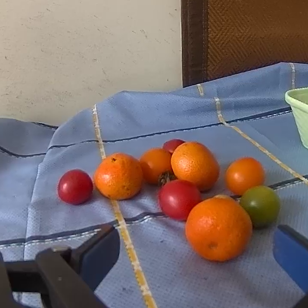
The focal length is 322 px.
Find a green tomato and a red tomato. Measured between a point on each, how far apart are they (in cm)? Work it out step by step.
Green tomato: at (260, 206), depth ≈ 20.0 cm
Red tomato: at (180, 199), depth ≈ 21.0 cm
Gap in the image plane ≈ 5.2 cm
Depth gap = 21.0 − 20.0 = 1.0 cm
Straight-line distance = √(gap in the image plane² + depth gap²) = √(5.2² + 1.0²) = 5.3 cm
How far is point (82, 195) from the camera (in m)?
0.234
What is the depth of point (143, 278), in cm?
17.1
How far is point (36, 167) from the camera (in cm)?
29.3
